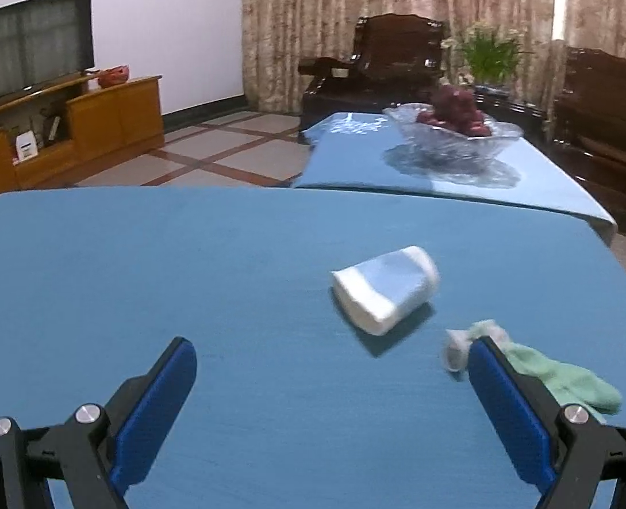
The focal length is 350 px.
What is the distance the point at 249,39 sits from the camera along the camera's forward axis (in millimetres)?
3251

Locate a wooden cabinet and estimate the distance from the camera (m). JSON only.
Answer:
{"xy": [43, 146], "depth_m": 1.937}

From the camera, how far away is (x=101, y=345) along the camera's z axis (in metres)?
0.268

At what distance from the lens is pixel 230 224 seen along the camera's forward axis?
0.441 m

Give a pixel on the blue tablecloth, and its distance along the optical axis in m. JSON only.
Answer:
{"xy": [100, 284], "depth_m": 0.340}

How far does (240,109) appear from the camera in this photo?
3.650 meters

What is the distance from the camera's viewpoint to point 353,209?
46.9 cm

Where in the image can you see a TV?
(23, 45)

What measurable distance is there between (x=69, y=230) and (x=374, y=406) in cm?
48.4

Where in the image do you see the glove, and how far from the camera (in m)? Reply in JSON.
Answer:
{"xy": [568, 375], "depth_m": 0.209}

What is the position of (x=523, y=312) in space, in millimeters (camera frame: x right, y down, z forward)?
(201, 57, 293)

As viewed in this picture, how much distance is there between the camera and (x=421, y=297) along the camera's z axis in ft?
0.924

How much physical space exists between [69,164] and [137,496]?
255.0 cm

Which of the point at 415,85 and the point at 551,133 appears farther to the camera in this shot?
the point at 415,85

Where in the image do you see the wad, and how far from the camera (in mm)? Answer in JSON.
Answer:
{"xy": [457, 348], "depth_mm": 240}

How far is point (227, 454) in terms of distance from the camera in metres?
0.196

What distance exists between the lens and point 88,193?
0.556 metres

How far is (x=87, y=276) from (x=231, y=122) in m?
3.152

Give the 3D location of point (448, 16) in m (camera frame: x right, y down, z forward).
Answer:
(0.991, -1.792, 2.067)

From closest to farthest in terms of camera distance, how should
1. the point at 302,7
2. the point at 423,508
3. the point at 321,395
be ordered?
the point at 423,508 → the point at 321,395 → the point at 302,7

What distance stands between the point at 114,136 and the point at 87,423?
2.756m

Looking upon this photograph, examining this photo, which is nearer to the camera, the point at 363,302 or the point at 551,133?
the point at 363,302
